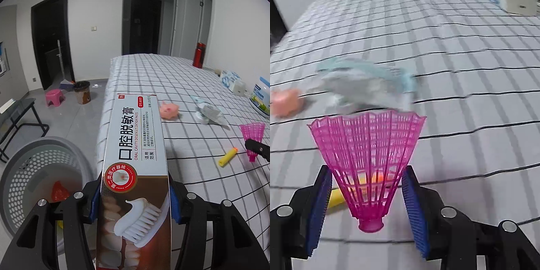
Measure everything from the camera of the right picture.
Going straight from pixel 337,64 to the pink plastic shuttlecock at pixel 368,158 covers 154 mm.
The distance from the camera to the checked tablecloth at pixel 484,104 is 214 mm.
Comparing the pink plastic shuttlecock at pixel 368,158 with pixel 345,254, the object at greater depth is pixel 345,254.
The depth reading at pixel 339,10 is 501 mm.
